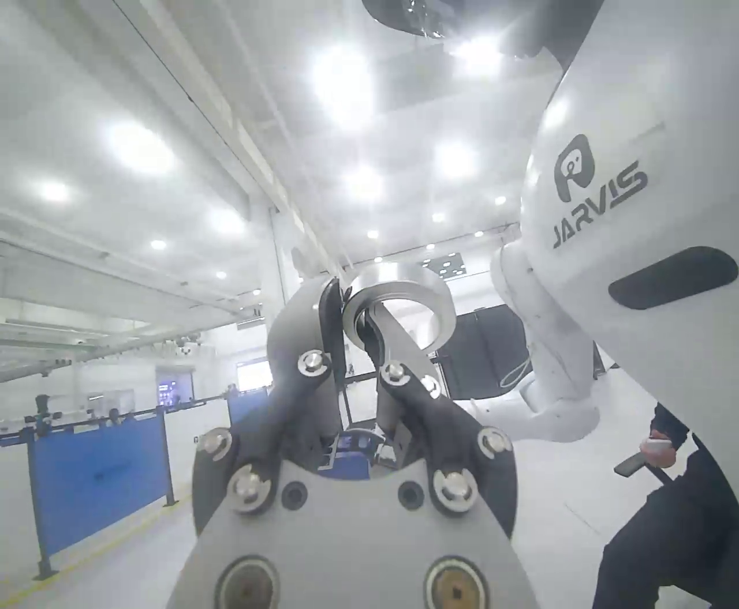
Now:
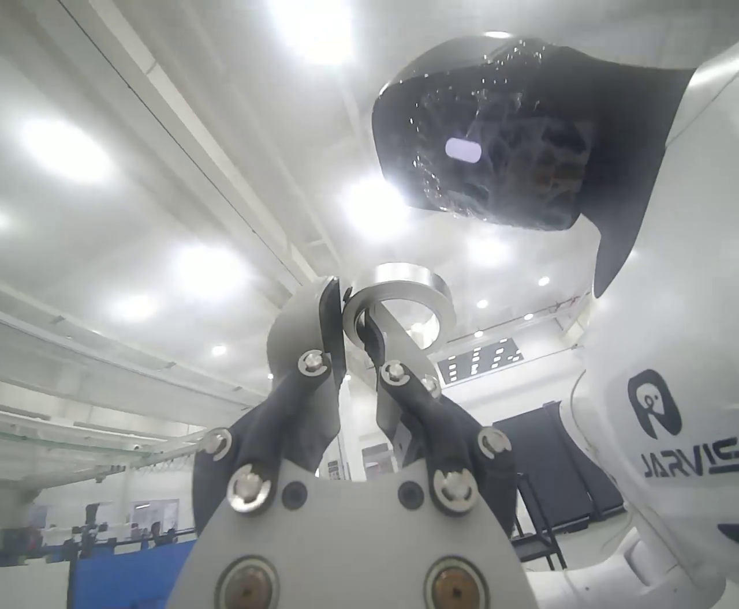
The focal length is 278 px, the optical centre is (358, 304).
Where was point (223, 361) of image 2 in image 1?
[165, 254]
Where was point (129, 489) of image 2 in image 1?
[79, 382]
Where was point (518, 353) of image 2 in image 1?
[463, 267]
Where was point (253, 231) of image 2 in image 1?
[191, 100]
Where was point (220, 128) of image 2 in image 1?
out of view
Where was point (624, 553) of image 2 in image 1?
[520, 390]
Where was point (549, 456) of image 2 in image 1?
[471, 354]
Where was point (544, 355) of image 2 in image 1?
[485, 271]
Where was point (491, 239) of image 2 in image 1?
[459, 147]
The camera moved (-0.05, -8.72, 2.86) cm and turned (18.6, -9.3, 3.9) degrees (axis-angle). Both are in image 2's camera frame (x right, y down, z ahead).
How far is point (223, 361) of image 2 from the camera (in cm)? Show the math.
In image 1: (165, 254)
Lens distortion: small
Corrected for the turn = (165, 254) rotated by (-18.6, 9.3, -3.9) degrees = (226, 356)
Shift in y = 356 - 361 = -5 px, too small to triangulate
Depth by eye ~ 555.8 cm
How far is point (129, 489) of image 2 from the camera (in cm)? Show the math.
In image 1: (79, 382)
Lens distortion: too large to triangulate
Depth by eye ~ 455.9 cm
